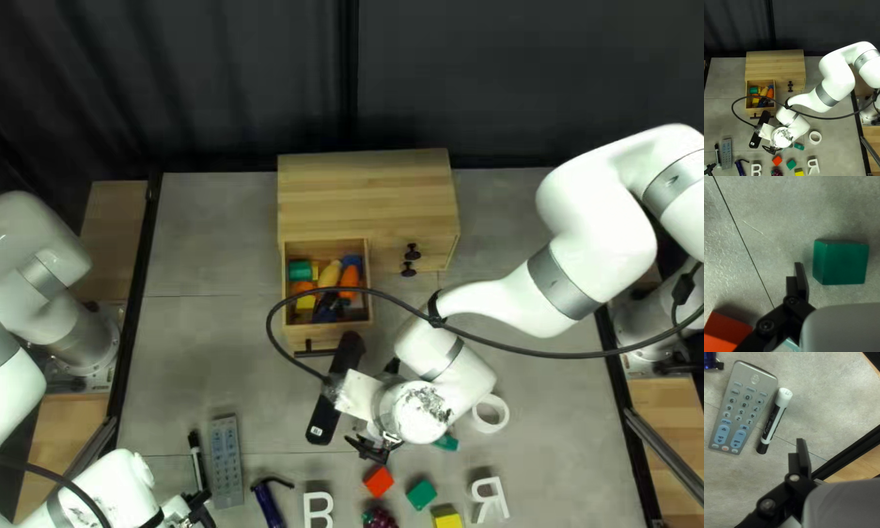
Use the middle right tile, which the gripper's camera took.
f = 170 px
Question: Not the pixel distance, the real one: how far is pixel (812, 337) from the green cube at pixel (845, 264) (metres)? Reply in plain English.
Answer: A straight line from pixel (812, 337) to the green cube at pixel (845, 264) would be 0.096 metres long.

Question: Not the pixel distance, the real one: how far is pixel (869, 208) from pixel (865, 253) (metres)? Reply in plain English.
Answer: A straight line from pixel (869, 208) to pixel (865, 253) would be 0.051 metres long.

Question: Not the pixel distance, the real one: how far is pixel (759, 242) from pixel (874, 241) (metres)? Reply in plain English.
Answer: A straight line from pixel (759, 242) to pixel (874, 241) would be 0.117 metres long.

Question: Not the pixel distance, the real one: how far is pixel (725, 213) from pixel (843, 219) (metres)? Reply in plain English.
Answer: A straight line from pixel (725, 213) to pixel (843, 219) would be 0.111 metres long.

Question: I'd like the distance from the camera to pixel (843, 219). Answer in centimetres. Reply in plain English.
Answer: The z-distance from the camera to pixel (843, 219) is 17.3 centimetres.

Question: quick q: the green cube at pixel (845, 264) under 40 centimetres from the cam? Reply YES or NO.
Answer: YES

